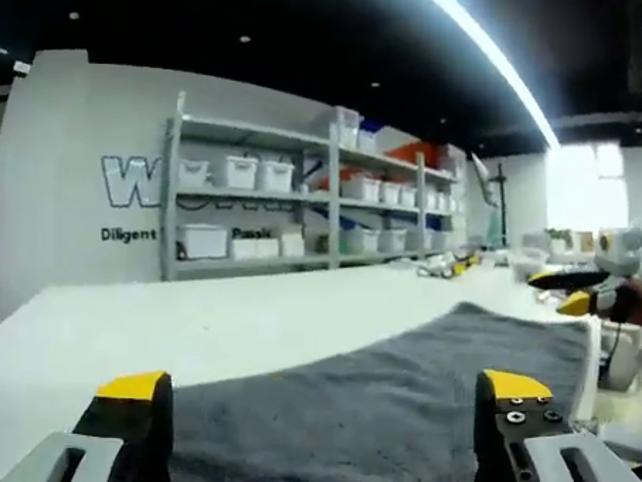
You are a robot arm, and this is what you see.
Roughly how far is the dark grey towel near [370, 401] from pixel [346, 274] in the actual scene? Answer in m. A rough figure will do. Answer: Straight-line distance, the dark grey towel near [370, 401] to pixel [346, 274]: 1.04 m.
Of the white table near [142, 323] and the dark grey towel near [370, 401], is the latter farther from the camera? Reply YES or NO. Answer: NO
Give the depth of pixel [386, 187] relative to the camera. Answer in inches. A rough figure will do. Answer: From the lens, pixel [386, 187] is about 133 in away.
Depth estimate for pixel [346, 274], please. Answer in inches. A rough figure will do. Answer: In camera coordinates, pixel [346, 274] has a depth of 52 in.
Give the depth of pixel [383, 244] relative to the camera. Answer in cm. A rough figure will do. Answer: From the lens, pixel [383, 244] is about 361 cm away.
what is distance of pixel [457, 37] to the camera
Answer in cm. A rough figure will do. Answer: Pixel [457, 37] sits 235 cm from the camera.
